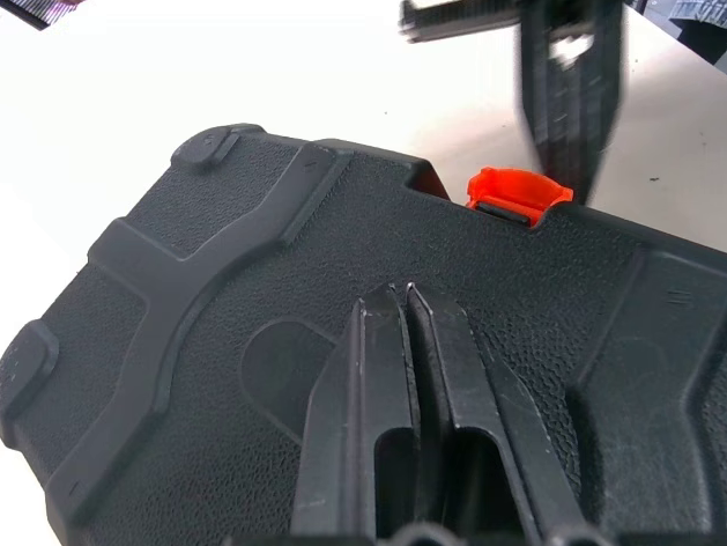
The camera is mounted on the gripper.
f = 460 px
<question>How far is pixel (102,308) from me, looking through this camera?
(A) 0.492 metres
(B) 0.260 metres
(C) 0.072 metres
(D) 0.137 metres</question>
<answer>D</answer>
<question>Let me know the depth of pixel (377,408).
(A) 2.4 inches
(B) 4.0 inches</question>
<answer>A</answer>
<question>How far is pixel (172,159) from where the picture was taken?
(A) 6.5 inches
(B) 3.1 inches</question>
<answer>A</answer>
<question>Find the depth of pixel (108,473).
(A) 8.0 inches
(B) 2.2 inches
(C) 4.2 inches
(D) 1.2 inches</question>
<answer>C</answer>
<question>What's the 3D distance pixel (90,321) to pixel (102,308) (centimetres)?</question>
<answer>0.5 centimetres</answer>
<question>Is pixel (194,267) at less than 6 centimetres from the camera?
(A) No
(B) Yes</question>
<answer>A</answer>
